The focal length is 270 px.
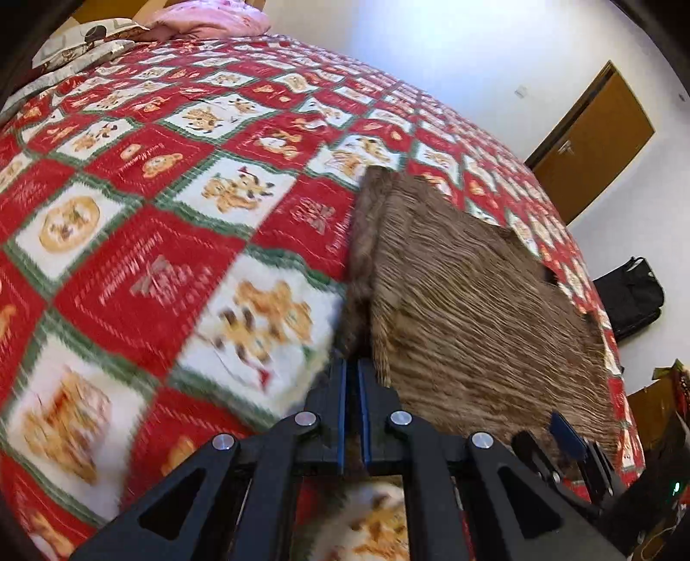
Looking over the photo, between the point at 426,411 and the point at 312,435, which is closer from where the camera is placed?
the point at 312,435

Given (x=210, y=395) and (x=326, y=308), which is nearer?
(x=210, y=395)

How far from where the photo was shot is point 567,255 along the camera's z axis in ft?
1.460

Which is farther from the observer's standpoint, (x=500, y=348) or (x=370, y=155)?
(x=370, y=155)

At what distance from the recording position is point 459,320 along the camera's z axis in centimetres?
16.0

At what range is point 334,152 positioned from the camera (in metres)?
0.241

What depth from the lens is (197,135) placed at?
0.183m

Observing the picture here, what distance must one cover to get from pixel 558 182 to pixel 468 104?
106.0 cm

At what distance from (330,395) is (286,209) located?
0.131m

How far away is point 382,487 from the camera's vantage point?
3.88 inches

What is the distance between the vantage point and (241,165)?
7.21 inches

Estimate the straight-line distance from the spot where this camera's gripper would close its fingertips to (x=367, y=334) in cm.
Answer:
2.1

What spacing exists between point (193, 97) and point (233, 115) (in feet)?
0.276

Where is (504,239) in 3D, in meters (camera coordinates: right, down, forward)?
(0.181, -0.066, 0.262)

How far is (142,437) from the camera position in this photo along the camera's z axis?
7.5 centimetres

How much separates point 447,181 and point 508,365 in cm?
24.6

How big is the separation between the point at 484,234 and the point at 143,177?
0.308 m

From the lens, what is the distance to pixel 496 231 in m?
0.258

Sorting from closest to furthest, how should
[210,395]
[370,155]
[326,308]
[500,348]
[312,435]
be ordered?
[312,435]
[210,395]
[326,308]
[500,348]
[370,155]

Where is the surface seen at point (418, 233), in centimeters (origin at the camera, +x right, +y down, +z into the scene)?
(5.2, -4.7, 18.6)

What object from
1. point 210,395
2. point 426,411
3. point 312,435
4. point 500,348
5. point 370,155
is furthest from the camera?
point 370,155

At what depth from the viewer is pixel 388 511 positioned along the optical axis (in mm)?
94

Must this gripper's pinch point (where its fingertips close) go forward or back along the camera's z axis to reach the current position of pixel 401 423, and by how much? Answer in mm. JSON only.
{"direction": "back", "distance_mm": 56}

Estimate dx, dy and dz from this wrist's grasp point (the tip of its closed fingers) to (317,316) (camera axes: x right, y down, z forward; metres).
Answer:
(-0.016, -0.024, 0.008)

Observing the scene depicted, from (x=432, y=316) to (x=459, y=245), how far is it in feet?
0.280

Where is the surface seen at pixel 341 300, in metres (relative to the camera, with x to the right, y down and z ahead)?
(-0.004, 0.002, 0.150)

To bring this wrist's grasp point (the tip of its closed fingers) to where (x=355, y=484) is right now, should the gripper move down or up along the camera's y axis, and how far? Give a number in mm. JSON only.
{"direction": "down", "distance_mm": 48}
